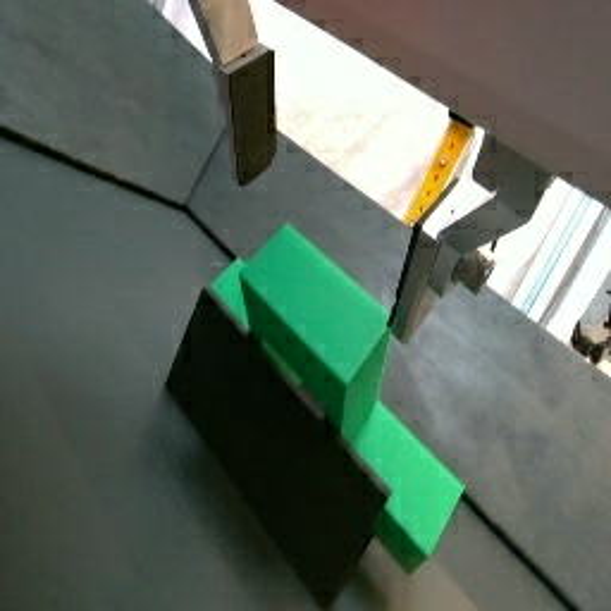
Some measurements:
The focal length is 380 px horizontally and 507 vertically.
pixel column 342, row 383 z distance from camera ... 0.14 metres
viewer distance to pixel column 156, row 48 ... 0.49 metres
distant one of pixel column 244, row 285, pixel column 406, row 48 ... Pixel column 244, row 285
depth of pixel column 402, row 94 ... 0.64 metres
